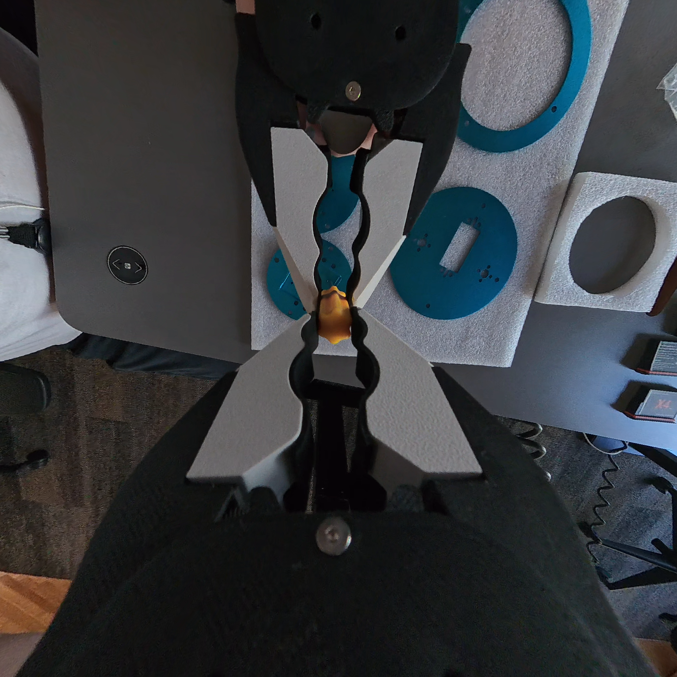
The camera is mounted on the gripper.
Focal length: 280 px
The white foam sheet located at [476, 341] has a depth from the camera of 30 centimeters.
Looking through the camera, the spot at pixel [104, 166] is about 23 centimeters away.
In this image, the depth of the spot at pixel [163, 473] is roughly 6 centimeters.
